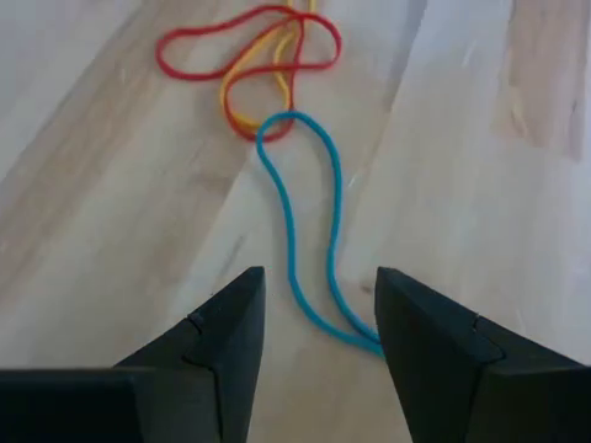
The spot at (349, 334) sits 13.1 cm from the camera.
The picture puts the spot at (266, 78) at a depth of 17.1 cm.
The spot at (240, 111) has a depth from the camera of 16.1 cm.
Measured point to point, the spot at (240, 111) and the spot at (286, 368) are 9.9 cm apart.
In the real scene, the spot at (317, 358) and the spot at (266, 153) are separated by 7.7 cm, point to point.
